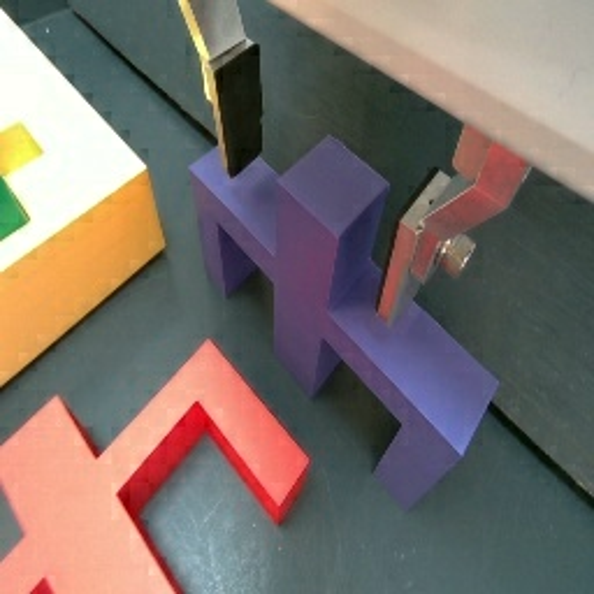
If you stretched a string from the surface at (564, 388) straight to the surface at (270, 500), how long would it be in centimetres? Number only.
15.3
Pick the nearer of the surface at (145, 249) and the surface at (564, 388).
surface at (564, 388)
What's the z-distance of the surface at (592, 221) from the camera in centimetres? Number only.
17.5
